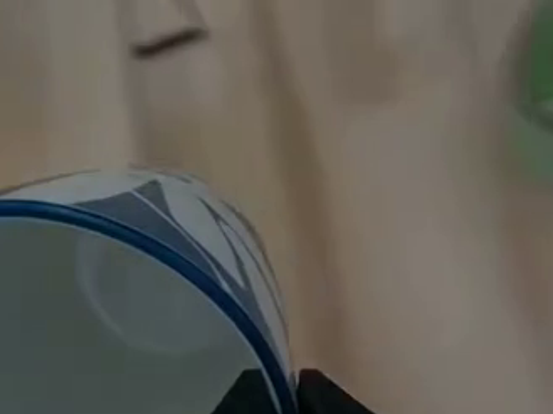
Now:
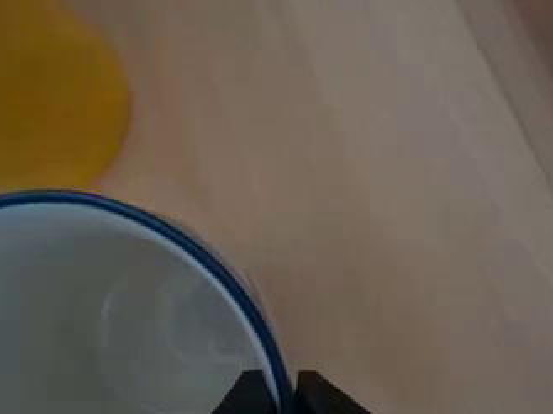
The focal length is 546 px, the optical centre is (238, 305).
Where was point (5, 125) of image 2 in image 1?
out of view
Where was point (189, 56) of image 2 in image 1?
out of view
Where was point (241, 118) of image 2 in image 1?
hidden
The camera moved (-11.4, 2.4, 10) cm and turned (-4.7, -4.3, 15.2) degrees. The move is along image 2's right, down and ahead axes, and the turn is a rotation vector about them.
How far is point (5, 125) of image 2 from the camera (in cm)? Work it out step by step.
In image 1: out of view, so can't triangulate
Estimated depth ~ 16.9 cm
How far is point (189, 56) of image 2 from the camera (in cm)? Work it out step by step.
In image 1: out of view, so can't triangulate
Estimated depth ~ 20.8 cm
